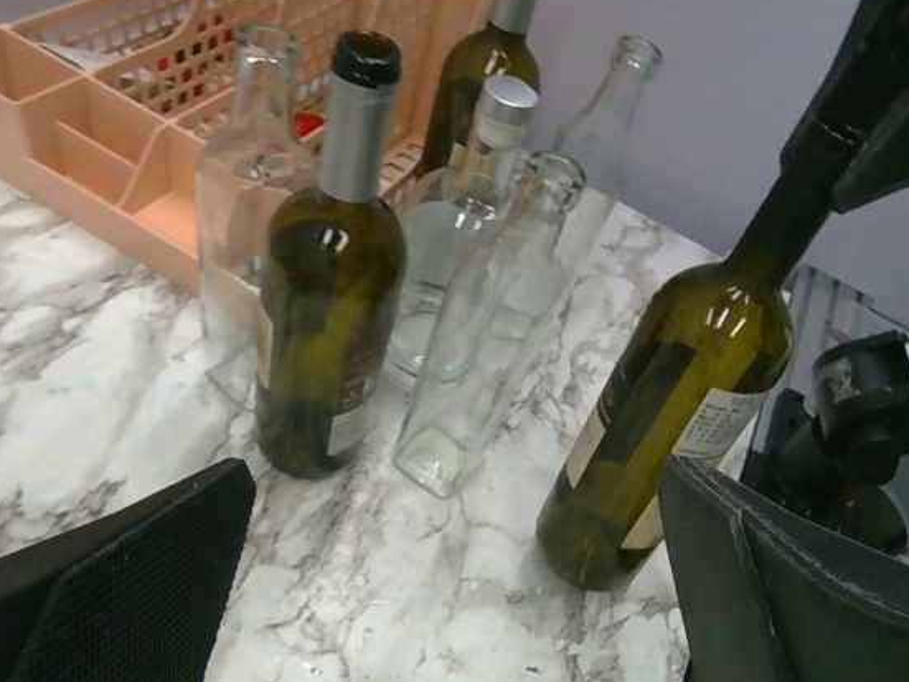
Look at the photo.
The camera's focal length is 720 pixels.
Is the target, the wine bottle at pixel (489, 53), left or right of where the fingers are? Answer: The answer is right.
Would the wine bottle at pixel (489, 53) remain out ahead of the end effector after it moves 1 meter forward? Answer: No
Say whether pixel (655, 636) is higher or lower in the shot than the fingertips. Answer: In the shot, pixel (655, 636) appears lower than the fingertips.
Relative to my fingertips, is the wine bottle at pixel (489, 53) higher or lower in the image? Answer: In the image, the wine bottle at pixel (489, 53) appears higher than the fingertips.
